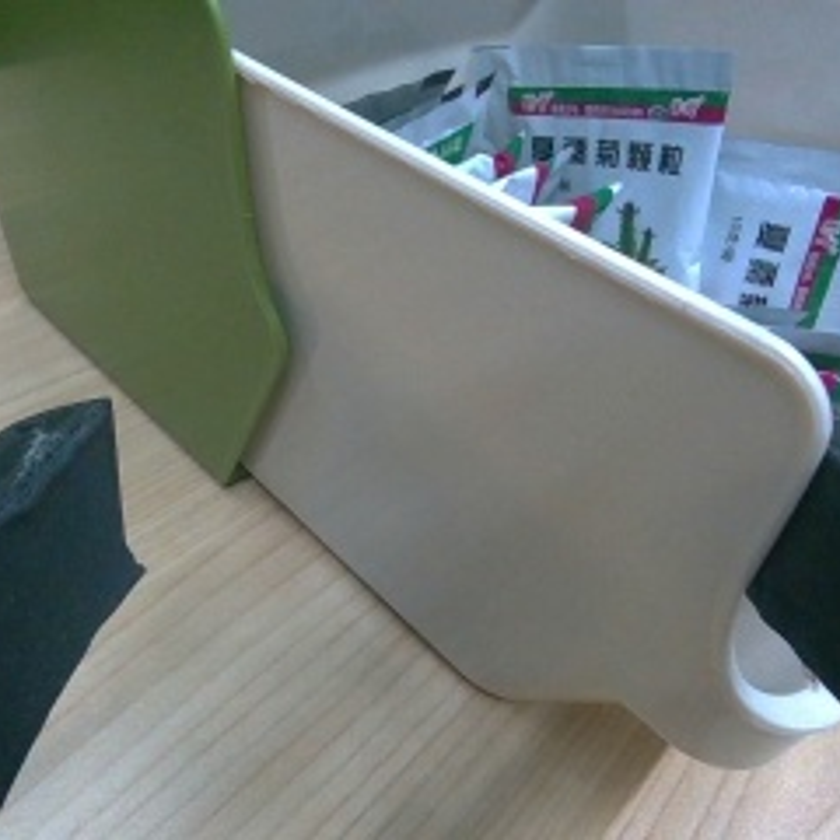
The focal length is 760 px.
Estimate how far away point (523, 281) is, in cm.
8.8
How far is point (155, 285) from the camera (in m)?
0.17
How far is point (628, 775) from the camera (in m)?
0.16
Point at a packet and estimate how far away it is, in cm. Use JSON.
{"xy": [806, 201], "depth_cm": 18.6}
